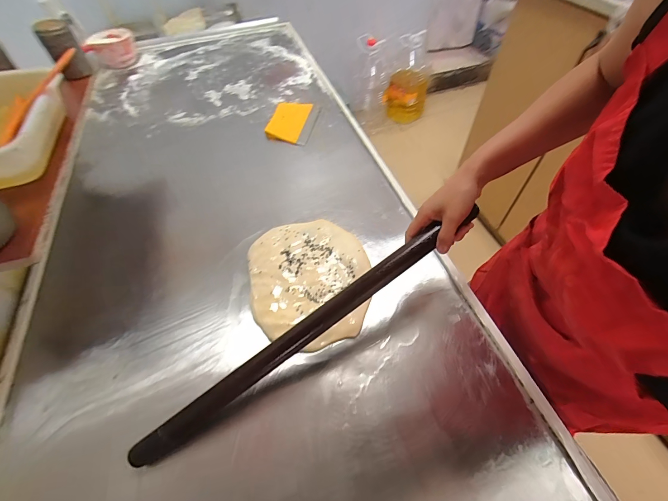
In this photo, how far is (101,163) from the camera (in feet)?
2.711

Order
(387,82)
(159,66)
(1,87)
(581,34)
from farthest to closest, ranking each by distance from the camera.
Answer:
(387,82)
(159,66)
(581,34)
(1,87)

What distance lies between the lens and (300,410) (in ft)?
1.496

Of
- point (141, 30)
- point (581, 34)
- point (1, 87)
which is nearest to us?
point (1, 87)

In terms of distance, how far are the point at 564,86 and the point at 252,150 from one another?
0.669 meters

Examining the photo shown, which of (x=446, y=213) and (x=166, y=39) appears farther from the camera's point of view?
(x=166, y=39)

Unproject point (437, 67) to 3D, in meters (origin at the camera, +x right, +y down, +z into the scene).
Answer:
(0.699, -1.245, 2.071)

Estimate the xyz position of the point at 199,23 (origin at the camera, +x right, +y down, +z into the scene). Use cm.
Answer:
(-62.6, -105.9, 141.0)

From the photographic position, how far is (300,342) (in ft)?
1.427

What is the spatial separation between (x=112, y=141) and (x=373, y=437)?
973 mm

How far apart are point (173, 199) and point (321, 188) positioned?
440mm

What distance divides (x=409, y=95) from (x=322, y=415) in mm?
1975

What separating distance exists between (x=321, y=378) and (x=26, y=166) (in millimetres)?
539

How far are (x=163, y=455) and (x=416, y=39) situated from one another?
208.6 cm

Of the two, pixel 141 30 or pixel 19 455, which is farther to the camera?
pixel 141 30

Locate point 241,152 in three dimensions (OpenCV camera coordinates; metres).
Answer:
(-0.247, -0.262, 0.814)

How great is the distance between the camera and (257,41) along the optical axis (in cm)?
119.4

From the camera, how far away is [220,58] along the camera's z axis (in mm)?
1129

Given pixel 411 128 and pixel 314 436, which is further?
pixel 411 128

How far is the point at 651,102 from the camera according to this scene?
8.45 inches

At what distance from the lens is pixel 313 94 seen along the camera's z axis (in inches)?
37.32

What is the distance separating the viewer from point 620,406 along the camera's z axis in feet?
1.316

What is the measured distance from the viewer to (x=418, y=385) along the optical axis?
1.571 feet
